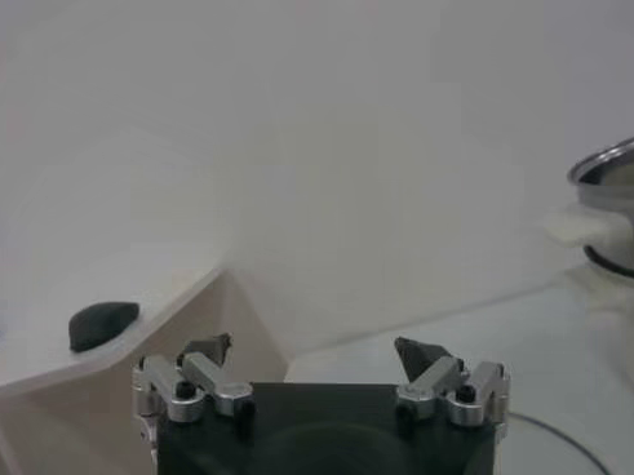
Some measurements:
Query: Could you estimate how far the spot at (408, 213) is from the camera?
Result: Close to 26.9 inches.
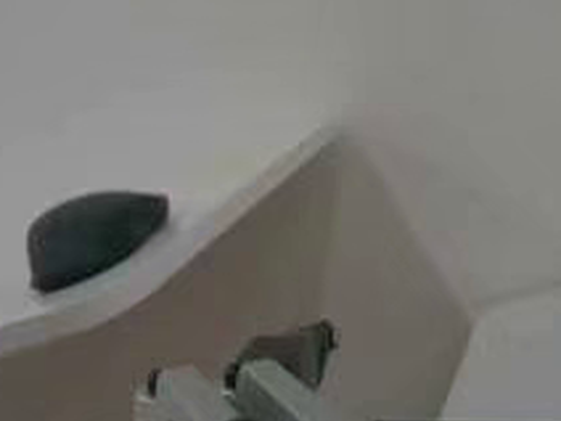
Query: Could you estimate how far the spot at (175, 43) is from the camera?
Result: Close to 30.7 inches.
